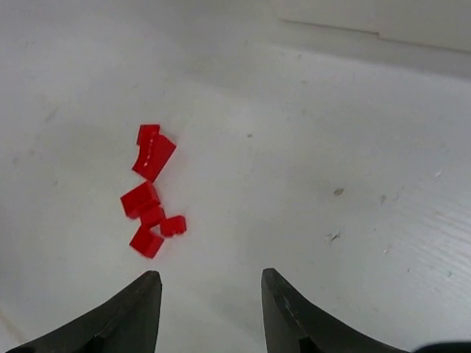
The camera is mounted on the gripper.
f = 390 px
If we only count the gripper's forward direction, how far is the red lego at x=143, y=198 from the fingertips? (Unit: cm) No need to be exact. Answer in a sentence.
Looking down the gripper's axis, the fingertips are behind the red lego at x=143, y=198 by 10 cm.

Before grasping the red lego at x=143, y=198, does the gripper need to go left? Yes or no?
Yes.

